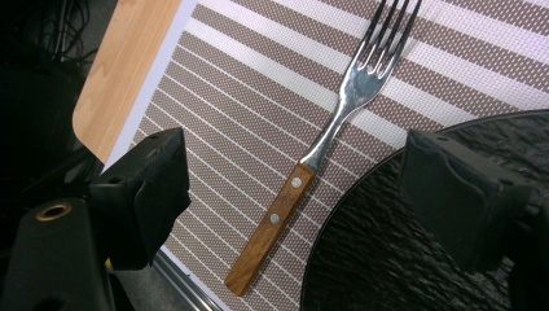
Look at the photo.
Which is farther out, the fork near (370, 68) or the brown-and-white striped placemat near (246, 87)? the brown-and-white striped placemat
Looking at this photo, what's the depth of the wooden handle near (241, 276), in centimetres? 18.3 centimetres
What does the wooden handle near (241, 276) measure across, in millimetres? 15 millimetres
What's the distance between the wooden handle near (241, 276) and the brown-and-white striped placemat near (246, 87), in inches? 5.0 inches
